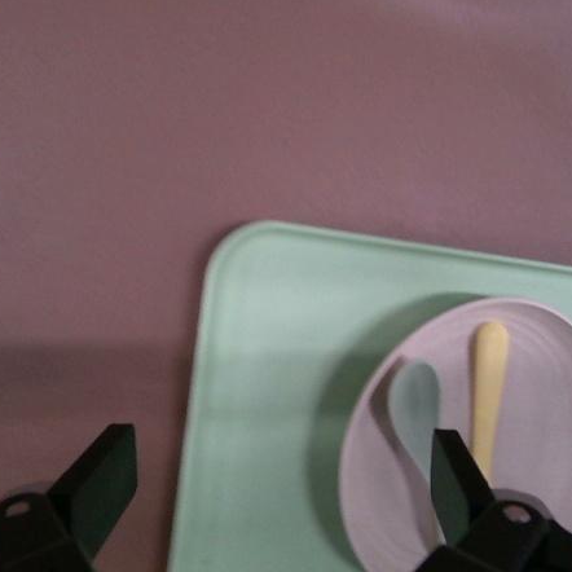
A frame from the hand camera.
**Question:** From the tips of the fingers, how far is it to the plate at pixel 554,435? Measure in millimetres.
**Answer:** 246 mm

**Question:** From the tips of the fingers, how far is it to the tray at pixel 307,306? Measure in millimetres.
**Answer:** 130 mm

